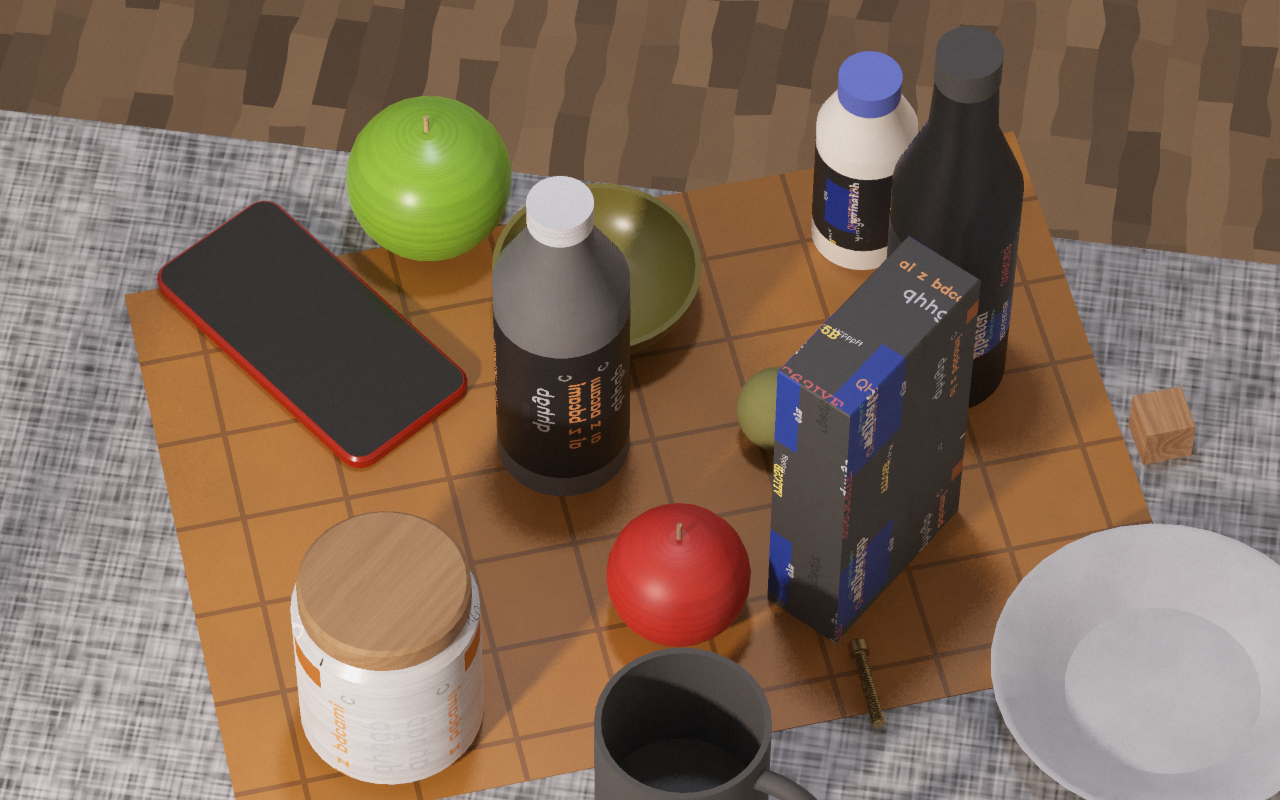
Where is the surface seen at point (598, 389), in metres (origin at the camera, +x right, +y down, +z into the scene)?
(-0.019, -0.005, 2.292)

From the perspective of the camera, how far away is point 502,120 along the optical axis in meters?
3.355

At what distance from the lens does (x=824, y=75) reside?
3.379 m

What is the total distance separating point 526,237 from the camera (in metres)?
2.241

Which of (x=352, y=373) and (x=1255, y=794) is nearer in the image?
(x=1255, y=794)

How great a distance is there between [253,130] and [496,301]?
1.112 m

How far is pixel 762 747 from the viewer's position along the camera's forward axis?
2.186 meters

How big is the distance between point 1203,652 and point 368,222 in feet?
1.466

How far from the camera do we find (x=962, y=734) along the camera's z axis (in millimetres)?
2279

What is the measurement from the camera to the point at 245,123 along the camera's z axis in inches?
132.01

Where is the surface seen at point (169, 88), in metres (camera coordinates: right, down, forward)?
(-0.315, -0.209, 3.370)

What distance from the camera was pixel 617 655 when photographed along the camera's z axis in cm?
230.2

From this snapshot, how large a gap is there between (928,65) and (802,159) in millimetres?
118

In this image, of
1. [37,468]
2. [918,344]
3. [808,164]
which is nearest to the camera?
[918,344]

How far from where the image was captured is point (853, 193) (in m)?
2.384

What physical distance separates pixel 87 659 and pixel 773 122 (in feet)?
3.771
